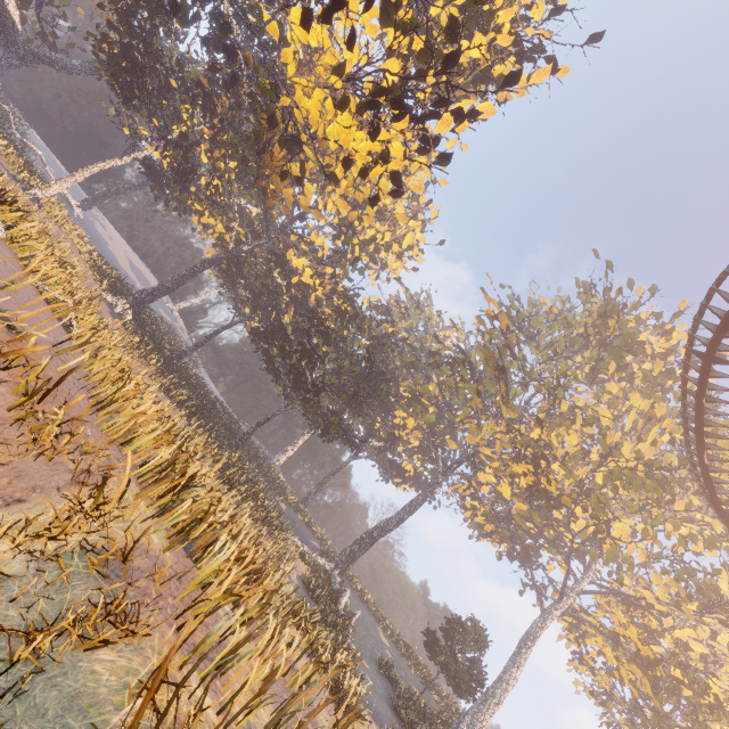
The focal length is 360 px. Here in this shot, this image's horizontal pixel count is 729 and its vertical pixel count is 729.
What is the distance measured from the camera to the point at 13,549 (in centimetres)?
493

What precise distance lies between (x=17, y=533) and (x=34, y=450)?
1389 mm

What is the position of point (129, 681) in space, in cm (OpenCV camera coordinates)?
(-278, 375, 431)

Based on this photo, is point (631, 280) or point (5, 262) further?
point (631, 280)

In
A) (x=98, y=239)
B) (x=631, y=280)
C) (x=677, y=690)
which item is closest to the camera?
(x=677, y=690)

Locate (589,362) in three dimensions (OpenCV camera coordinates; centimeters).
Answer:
(1604, -12, 2598)

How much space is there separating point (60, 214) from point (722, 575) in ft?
193

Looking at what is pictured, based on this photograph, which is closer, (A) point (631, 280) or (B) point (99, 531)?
(B) point (99, 531)

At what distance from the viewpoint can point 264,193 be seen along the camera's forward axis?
3334cm

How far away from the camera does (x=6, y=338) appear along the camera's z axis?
253 inches

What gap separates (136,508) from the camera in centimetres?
641

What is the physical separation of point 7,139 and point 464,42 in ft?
134

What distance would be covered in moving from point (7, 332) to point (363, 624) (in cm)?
3168

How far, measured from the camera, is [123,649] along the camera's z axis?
461 centimetres

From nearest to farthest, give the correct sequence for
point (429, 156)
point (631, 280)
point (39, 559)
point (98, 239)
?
1. point (39, 559)
2. point (429, 156)
3. point (631, 280)
4. point (98, 239)

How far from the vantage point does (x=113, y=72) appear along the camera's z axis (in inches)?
1139

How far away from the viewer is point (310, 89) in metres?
16.1

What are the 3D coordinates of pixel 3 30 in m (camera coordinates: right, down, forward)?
(-33.23, -30.81, 33.59)

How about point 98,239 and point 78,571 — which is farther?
point 98,239

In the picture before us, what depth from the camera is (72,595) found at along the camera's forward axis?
4.89 metres

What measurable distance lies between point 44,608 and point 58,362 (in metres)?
5.97

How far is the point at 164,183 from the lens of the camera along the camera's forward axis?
42500mm

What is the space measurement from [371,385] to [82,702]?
3066 centimetres
